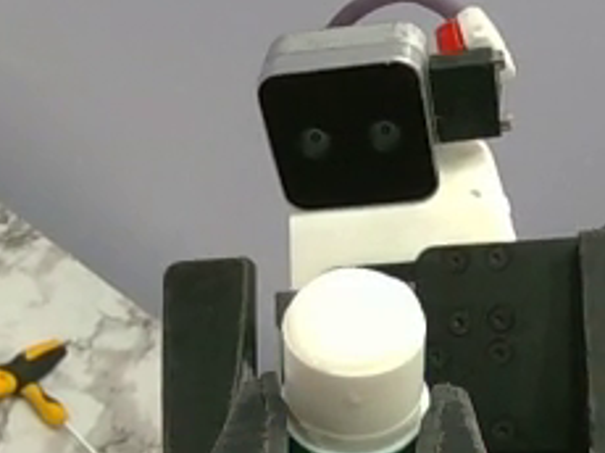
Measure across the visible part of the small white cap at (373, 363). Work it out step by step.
Actual size ≈ 1.6 cm
Edges: (285, 363), (422, 363)
Size in the image = 422 - 285 = 137 px
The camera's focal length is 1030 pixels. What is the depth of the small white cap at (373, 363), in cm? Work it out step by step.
Depth = focal length · actual size / size in the image = 1030 · 1.6 / 137 = 12.0 cm
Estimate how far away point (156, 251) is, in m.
0.842
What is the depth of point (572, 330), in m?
0.236
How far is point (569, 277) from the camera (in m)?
0.241
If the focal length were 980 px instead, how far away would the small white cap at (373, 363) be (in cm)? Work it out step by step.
Depth = focal length · actual size / size in the image = 980 · 1.6 / 137 = 11.4 cm
